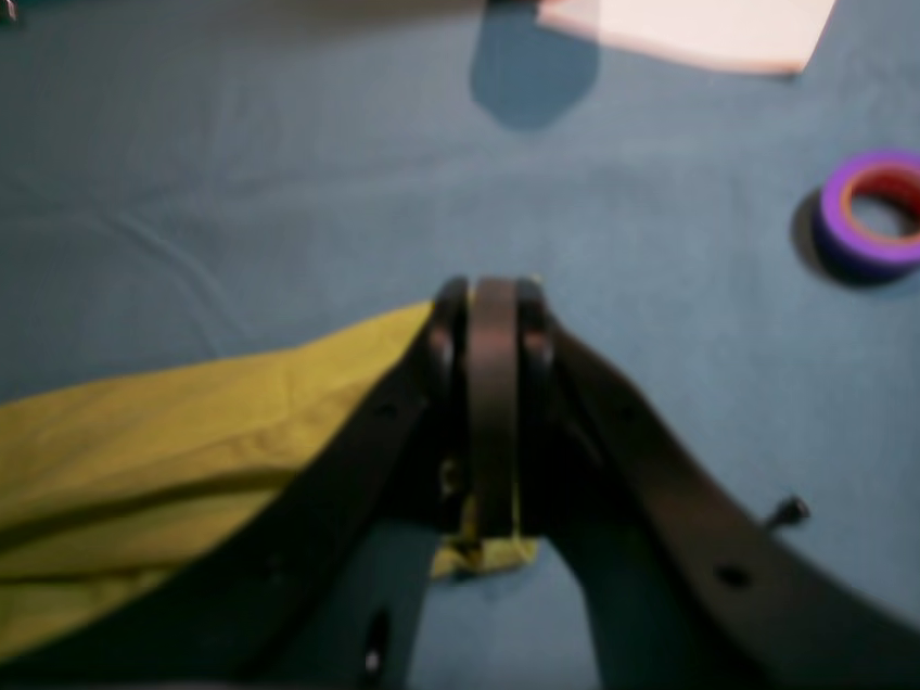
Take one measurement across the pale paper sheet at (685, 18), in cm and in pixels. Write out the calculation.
Physical span ~ 13.9 cm
Endpoints: (537, 18), (827, 18)
Span in pixels = 827 - 537 = 290 px
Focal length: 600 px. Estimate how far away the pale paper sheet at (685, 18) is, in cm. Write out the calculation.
Depth = focal length * physical span / span in pixels = 600 * 13.9 / 290 = 28.8 cm
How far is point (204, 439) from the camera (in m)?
0.239
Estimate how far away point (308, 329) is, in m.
0.267
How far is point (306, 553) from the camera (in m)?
0.060
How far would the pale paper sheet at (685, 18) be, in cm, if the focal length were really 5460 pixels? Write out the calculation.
Depth = focal length * physical span / span in pixels = 5460 * 13.9 / 290 = 261.7 cm
